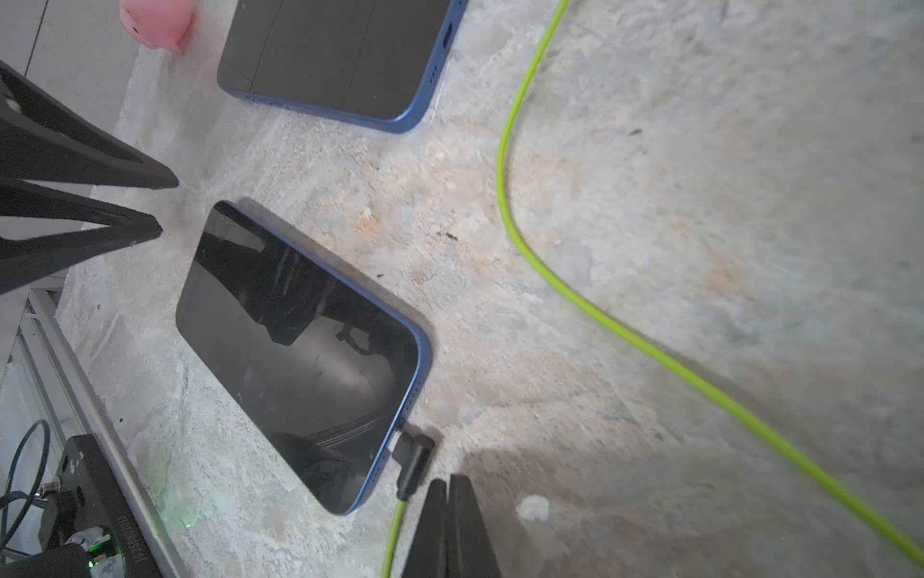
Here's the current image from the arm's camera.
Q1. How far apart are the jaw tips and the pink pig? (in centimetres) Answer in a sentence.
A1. The pink pig sits 32.9 cm from the gripper's fingertips.

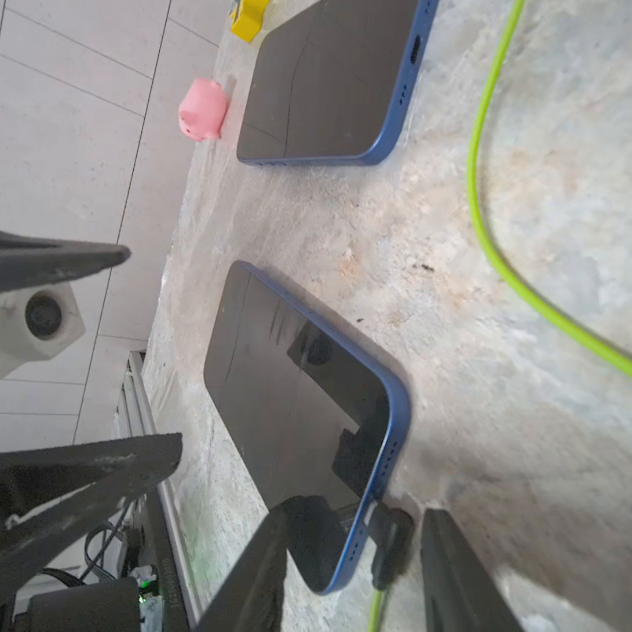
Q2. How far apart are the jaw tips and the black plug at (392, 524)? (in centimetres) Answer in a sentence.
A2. The black plug at (392, 524) sits 1.4 cm from the gripper's fingertips.

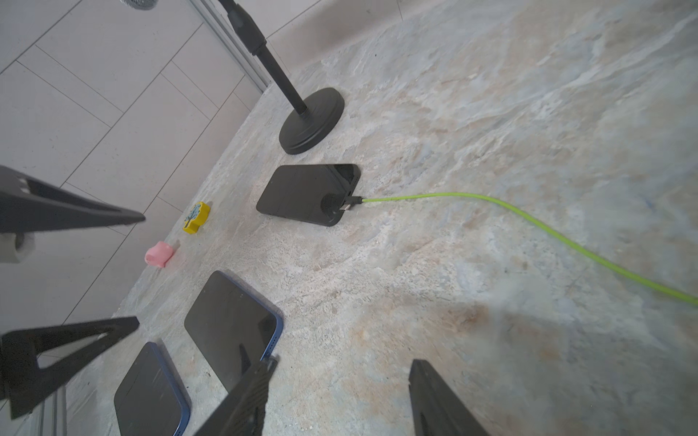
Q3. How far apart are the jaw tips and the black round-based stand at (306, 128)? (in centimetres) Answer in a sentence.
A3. The black round-based stand at (306, 128) sits 31.7 cm from the gripper's fingertips.

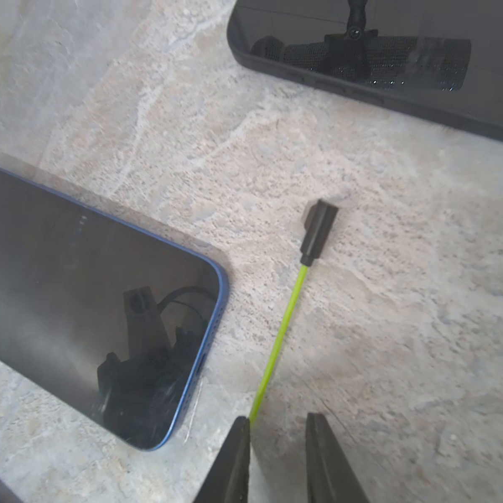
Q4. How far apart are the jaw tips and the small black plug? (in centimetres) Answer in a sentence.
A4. The small black plug sits 7.0 cm from the gripper's fingertips.

